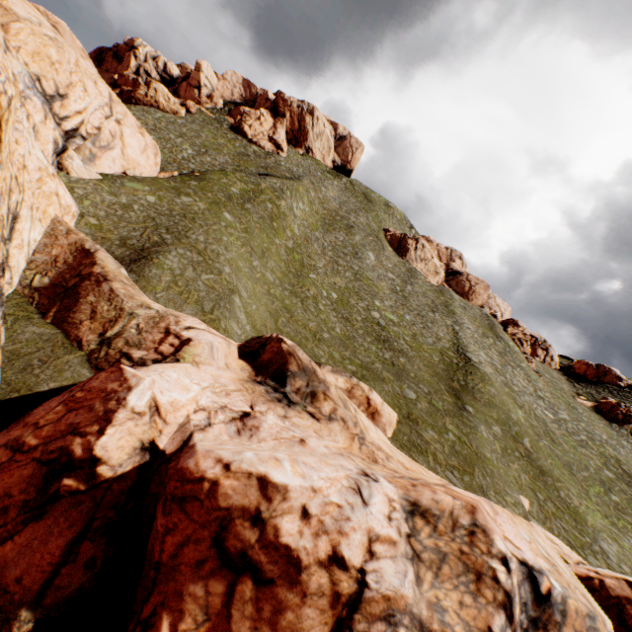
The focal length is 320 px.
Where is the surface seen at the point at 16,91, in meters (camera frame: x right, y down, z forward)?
(-12.17, -9.13, 12.84)

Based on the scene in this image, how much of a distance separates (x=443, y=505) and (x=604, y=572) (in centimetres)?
1087

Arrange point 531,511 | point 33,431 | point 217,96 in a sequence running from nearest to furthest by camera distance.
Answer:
point 33,431 < point 531,511 < point 217,96

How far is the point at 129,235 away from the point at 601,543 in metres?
39.0

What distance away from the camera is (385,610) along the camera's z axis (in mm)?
7359

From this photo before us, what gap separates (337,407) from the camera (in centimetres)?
1712

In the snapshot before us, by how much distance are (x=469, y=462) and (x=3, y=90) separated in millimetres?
31061

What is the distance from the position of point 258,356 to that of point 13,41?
913 inches

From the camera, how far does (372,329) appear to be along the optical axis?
116ft

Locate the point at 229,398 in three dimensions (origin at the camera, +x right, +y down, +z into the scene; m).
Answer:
(-3.98, 3.80, 14.55)

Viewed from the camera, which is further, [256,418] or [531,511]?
[531,511]

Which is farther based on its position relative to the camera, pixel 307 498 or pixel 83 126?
pixel 83 126

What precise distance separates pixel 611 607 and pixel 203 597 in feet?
56.0

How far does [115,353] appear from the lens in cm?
1493

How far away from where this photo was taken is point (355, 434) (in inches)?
632

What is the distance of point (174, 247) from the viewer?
2288 cm

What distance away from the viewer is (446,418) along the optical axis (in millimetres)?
26406

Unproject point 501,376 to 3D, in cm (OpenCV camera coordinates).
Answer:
(2322, 762, 3962)

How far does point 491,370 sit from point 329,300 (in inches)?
847

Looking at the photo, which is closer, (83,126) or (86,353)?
(86,353)

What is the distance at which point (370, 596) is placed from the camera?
24.5 ft

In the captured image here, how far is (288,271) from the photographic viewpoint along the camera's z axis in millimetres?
35219

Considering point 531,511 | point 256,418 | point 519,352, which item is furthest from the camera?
point 519,352
